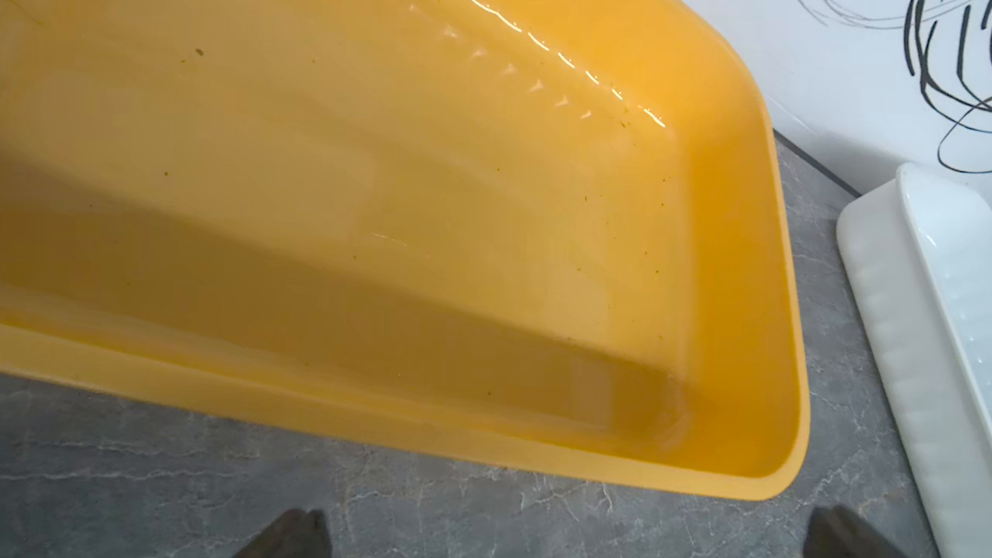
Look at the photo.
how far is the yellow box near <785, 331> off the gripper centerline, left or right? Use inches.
right by 4.2 inches
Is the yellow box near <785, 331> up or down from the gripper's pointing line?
down
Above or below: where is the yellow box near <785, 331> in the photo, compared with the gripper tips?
above
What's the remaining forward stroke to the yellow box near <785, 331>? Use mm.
about 140 millimeters
